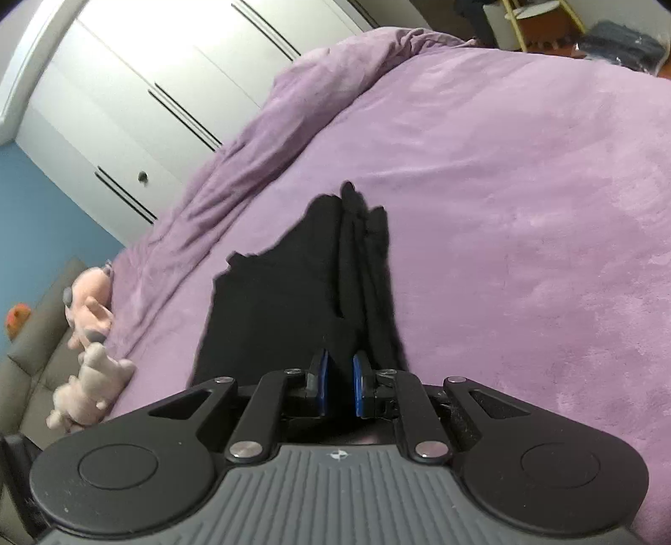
The spot at pixel [209, 430] and the spot at pixel [151, 343]: which of them is farther from the lens?
Answer: The spot at pixel [151, 343]
What depth would a depth sensor at the camera report for the spot at pixel [443, 24]? Round it.
Answer: 233 centimetres
What's the distance to the spot at pixel [420, 231] from the camera position? Round it.
Answer: 23 centimetres
